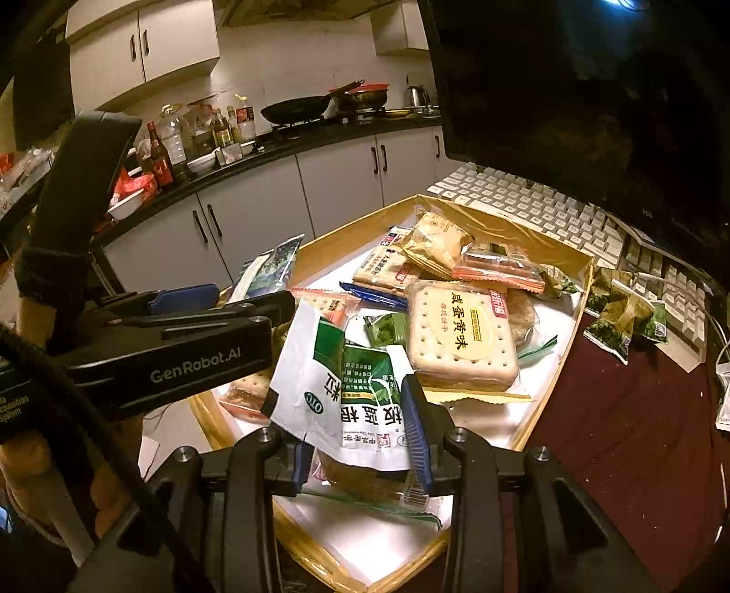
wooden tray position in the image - (580, 315)
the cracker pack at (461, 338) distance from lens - 0.152 m
